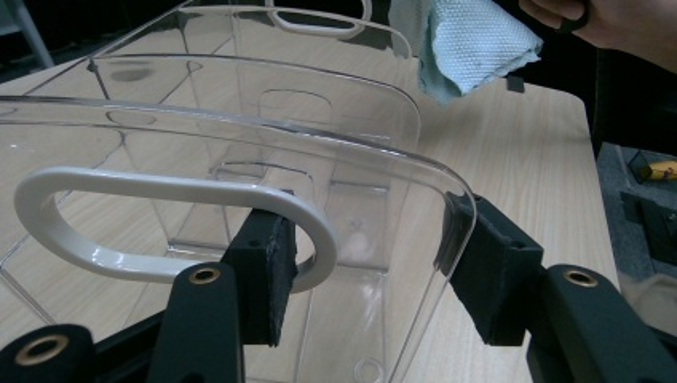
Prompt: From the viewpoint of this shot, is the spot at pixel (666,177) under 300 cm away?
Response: yes

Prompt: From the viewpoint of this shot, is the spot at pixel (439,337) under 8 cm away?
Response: no

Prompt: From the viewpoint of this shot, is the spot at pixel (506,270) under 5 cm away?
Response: no

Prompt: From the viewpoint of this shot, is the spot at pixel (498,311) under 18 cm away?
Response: yes

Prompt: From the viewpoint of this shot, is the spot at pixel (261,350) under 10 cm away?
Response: no

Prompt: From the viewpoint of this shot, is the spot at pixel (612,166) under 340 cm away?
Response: yes

